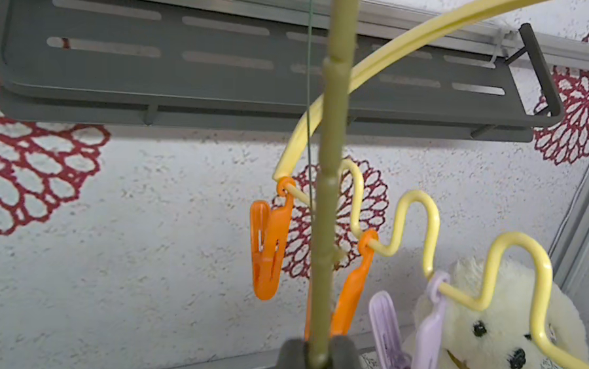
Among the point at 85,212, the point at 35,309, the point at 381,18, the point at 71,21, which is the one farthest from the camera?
the point at 35,309

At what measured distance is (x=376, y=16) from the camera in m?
0.405

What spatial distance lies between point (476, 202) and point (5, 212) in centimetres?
56.2

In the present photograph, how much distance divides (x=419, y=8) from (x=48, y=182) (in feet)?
1.298

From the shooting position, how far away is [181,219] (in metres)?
0.478

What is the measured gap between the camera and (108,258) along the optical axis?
476mm

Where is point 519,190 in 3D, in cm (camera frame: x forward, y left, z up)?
(65.3, -34.4, -0.6)

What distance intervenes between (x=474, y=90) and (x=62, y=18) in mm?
378

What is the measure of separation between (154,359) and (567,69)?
2.051ft

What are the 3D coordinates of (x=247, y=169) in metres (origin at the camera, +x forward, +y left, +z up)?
(0.470, 0.049, 0.018)

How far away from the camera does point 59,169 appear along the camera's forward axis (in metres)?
0.415

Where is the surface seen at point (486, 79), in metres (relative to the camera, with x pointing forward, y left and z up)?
(0.459, -0.212, 0.109)

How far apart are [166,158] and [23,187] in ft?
0.392

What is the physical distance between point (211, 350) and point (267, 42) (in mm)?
377

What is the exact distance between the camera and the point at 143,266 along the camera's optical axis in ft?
1.617

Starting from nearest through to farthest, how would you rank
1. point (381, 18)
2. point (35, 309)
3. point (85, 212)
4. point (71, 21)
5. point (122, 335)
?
point (71, 21) → point (381, 18) → point (85, 212) → point (35, 309) → point (122, 335)

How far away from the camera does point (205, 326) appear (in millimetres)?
562

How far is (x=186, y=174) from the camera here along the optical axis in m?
0.454

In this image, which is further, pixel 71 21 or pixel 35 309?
pixel 35 309

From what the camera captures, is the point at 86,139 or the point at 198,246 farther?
the point at 198,246

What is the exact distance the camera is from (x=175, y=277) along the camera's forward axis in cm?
51.3

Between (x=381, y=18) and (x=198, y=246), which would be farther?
(x=198, y=246)

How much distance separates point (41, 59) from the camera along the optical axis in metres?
0.272
